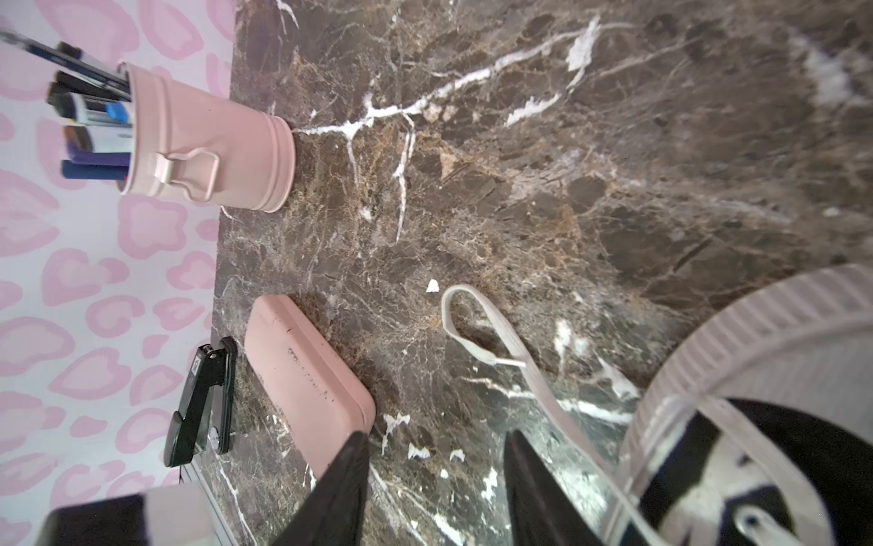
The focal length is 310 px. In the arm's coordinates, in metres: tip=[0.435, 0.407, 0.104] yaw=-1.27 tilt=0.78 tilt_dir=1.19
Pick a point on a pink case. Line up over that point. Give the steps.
Pink case: at (323, 401)
Where the gripper would land: (528, 376)
Gap right in the image ≈ -0.149 m
Gap up in the image ≈ -0.039 m
Image right, in the arm's axes = (cos(yaw), sin(yaw)) = (cos(-1.27), sin(-1.27)) = (0.296, -0.955)
Image up, in the arm's axes = (-sin(yaw), cos(yaw)) = (0.955, 0.296)
Move = gap right × image right + gap up × image up = -0.149 × (0.296, -0.955) + (-0.039) × (0.955, 0.296) = (-0.081, 0.131) m
Target = tip + move = (0.435, 0.407) + (-0.081, 0.131) = (0.354, 0.538) m
Distance to move = √((-0.081)² + 0.131²) = 0.154 m
Already lined up (within 0.02 m)? 0.154 ≥ 0.02, so no
